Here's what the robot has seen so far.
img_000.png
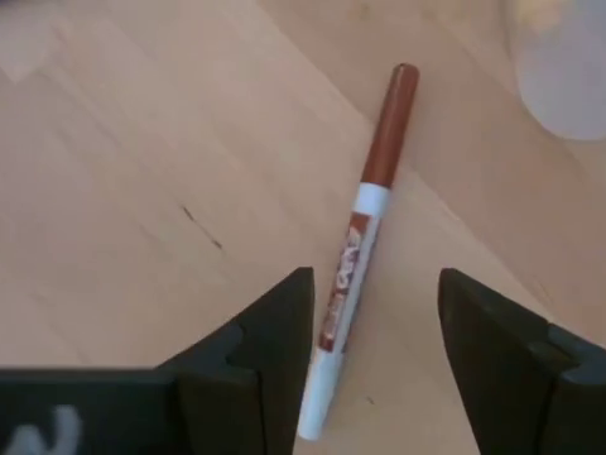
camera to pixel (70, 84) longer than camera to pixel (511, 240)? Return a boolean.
True
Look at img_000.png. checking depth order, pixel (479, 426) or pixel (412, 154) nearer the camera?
pixel (479, 426)
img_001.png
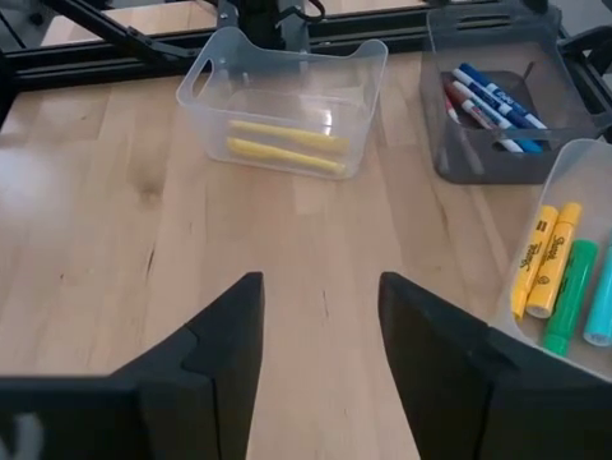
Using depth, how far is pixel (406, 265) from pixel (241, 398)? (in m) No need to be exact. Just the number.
0.32
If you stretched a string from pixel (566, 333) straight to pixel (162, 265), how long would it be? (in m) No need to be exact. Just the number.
0.35
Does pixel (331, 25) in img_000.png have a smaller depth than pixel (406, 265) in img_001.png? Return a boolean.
True
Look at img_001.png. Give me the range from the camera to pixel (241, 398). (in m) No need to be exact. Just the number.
0.09
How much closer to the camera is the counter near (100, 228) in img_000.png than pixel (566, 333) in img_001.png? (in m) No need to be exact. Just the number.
0.17
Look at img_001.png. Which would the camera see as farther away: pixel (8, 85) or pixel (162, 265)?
pixel (8, 85)
